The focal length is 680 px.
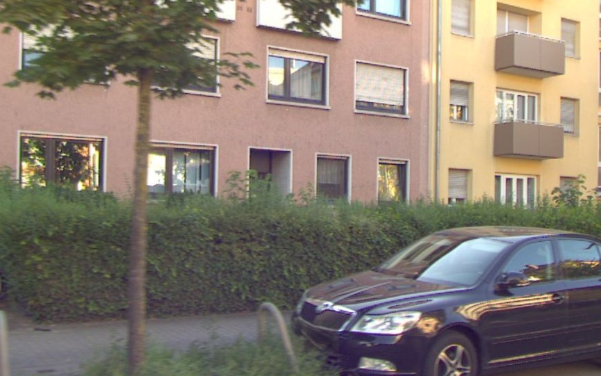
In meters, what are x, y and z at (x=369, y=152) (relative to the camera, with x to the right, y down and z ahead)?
(2.04, -1.03, 20.76)

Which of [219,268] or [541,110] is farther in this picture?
[541,110]

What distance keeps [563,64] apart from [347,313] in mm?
22314

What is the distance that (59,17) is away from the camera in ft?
17.2

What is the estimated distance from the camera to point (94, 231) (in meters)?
8.72

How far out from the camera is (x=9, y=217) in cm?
837

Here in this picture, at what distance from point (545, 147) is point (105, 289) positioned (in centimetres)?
1844

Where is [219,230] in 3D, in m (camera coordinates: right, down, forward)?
(-1.17, 0.59, 9.79)

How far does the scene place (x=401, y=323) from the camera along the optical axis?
5.85m

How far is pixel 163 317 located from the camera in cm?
912

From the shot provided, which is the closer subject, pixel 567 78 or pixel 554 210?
pixel 554 210

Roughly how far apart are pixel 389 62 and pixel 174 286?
44.7 ft

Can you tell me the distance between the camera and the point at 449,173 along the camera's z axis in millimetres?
22720

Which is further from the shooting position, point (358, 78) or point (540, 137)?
point (540, 137)

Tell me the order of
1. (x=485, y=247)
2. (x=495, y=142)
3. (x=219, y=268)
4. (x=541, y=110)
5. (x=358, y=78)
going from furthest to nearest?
(x=541, y=110) > (x=495, y=142) > (x=358, y=78) > (x=219, y=268) > (x=485, y=247)

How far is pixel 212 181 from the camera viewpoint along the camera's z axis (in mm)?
17928

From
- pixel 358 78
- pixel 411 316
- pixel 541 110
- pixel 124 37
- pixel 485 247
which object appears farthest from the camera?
pixel 541 110

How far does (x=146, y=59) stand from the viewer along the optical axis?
511cm

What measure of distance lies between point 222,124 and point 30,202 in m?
9.80

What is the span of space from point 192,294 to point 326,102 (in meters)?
11.2

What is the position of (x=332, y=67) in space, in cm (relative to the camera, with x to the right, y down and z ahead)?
(90, -338, 2012)

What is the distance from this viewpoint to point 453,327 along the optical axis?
20.7ft

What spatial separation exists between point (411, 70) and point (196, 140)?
25.4 feet
